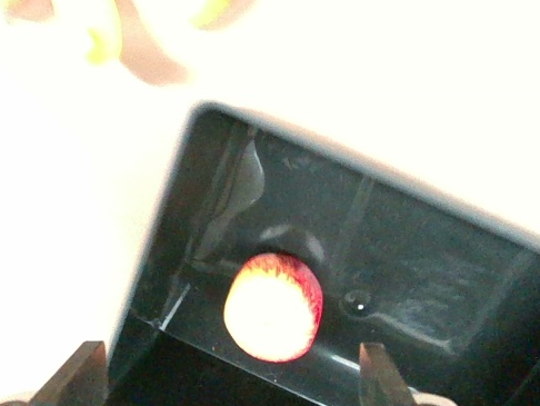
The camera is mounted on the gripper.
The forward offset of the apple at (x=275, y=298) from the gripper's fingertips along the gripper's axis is five inches.
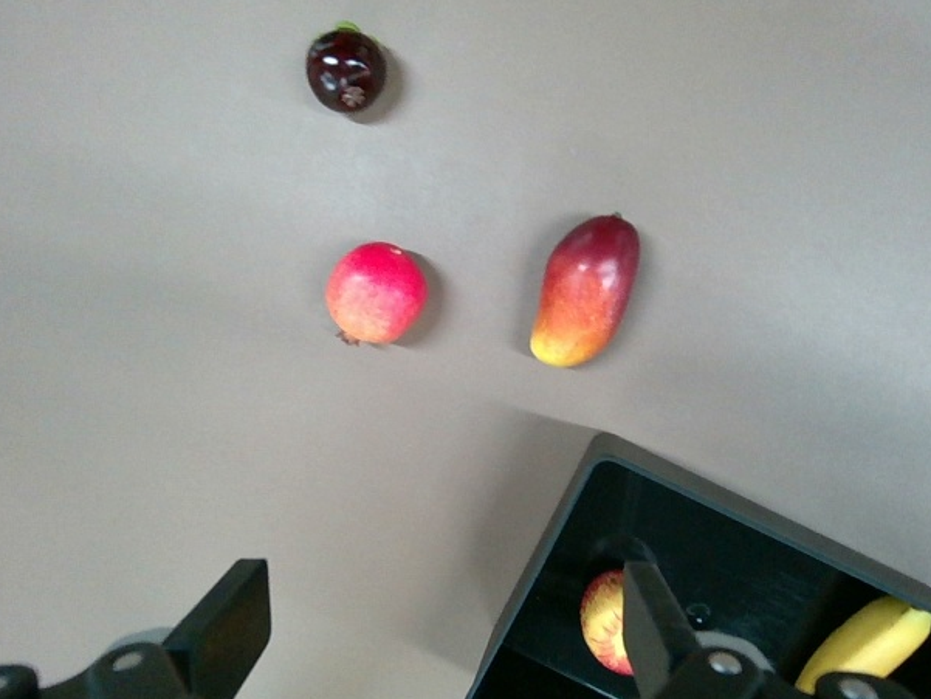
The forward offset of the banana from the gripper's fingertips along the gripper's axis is eleven inches.
